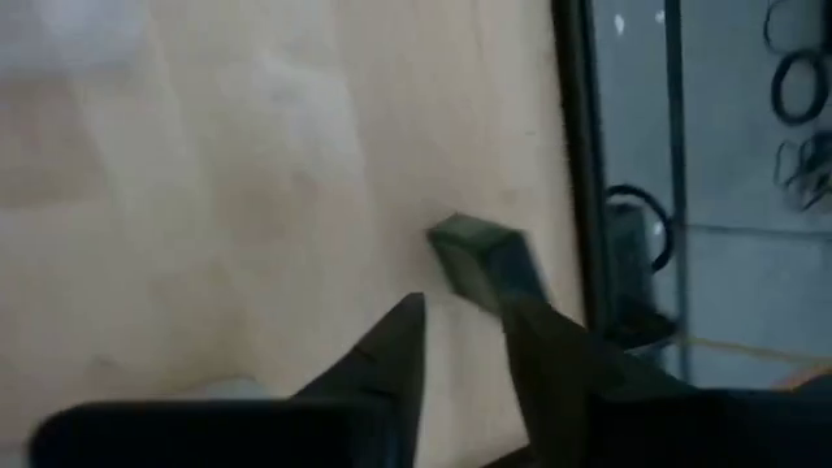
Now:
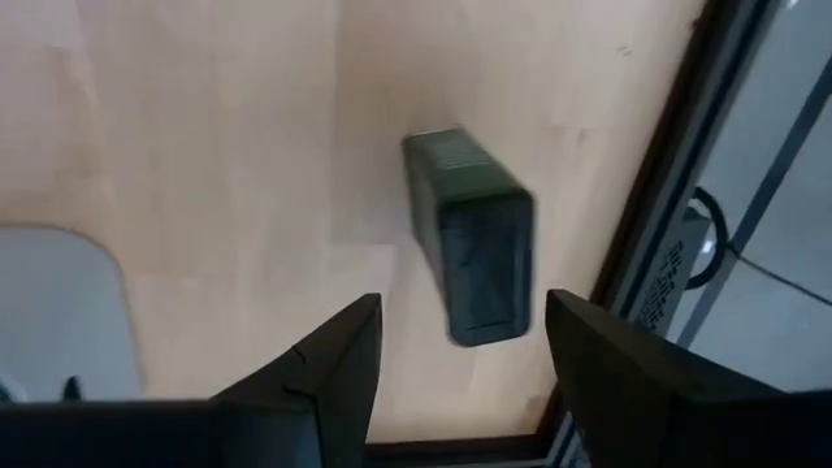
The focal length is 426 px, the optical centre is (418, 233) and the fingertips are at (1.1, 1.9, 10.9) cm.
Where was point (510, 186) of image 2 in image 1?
[511, 231]
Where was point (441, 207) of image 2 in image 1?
[480, 257]
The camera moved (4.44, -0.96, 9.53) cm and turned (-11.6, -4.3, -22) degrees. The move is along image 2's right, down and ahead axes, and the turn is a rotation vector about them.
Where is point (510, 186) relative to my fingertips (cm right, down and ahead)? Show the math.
In image 1: (511, 231)
Lens distortion: small
Without the rotation = (511, 231) rotated by (11.6, 4.3, 22) degrees = (556, 188)
Disparity in x = 556 − 510 = 46 px
Pixels from centre = 556 − 418 = 138 px
Depth = (focal length × move right − pixels from centre × move ahead) / disparity = (426 × 4.44 − 138 × 9.53) / 46 = (1891.44 − 1315.14) / 46 = 576.3 / 46 = 12.5 cm
Right of the camera = (x − centre x) × depth / focal length = (510 − 418) × 12.5 / 426 = 2.7 cm
Down from the camera = (y − centre y) × depth / focal length = (186 − 233) × 12.5 / 426 = -1.4 cm
Offset = (right, down, depth) − fingertips = (2.7, -1.4, 12.5) − (1.1, 1.9, 10.9) = (1.6, -3.3, 1.6) cm
Between the fingers? no
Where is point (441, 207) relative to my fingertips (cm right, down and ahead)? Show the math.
In image 1: (480, 257)
Lens distortion: small
Without the rotation = (480, 257) rotated by (11.6, 4.3, 22) degrees = (515, 200)
Disparity in x = 515 − 441 = 74 px
Pixels from centre = 515 − 418 = 97 px
Depth = (focal length × move right − pixels from centre × move ahead) / disparity = (426 × 4.44 − 97 × 9.53) / 74 = (1891.44 − 924.41) / 74 = 967.03 / 74 = 13.1 cm
Right of the camera = (x − centre x) × depth / focal length = (441 − 418) × 13.1 / 426 = 0.7 cm
Down from the camera = (y − centre y) × depth / focal length = (207 − 233) × 13.1 / 426 = -0.8 cm
Offset = (right, down, depth) − fingertips = (0.7, -0.8, 13.1) − (1.1, 1.9, 10.9) = (-0.4, -2.7, 2.2) cm
Between the fingers? no
